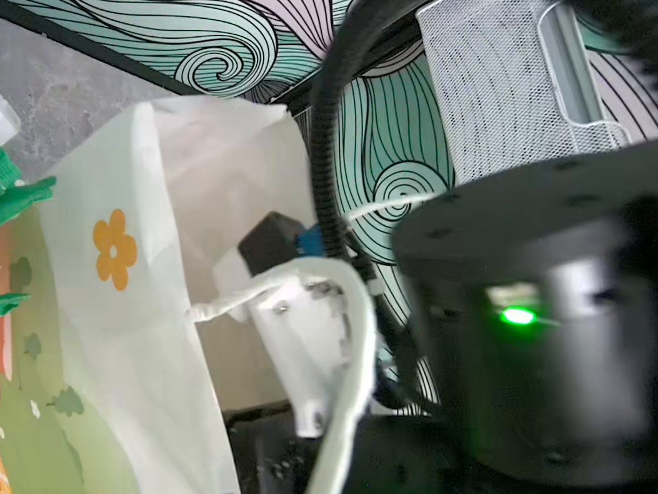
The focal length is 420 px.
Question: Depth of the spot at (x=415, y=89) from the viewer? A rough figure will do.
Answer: It's about 0.67m away.

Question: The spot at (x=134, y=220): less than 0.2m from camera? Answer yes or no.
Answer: Yes

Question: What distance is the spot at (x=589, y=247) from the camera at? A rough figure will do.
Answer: It's roughly 0.09m from the lens.

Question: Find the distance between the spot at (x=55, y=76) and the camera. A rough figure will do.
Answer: I'd estimate 0.39m.

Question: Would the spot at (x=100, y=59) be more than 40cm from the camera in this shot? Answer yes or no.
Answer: Yes

